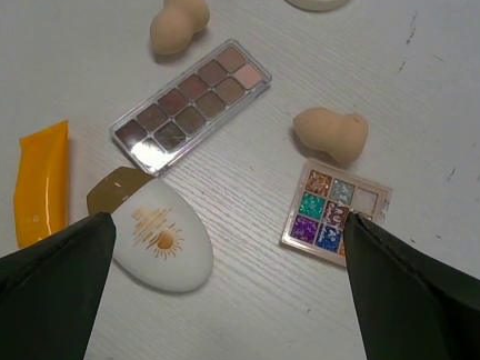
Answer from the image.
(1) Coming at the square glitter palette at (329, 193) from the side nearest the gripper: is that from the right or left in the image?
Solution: left
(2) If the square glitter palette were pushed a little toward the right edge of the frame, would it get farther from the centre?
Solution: yes
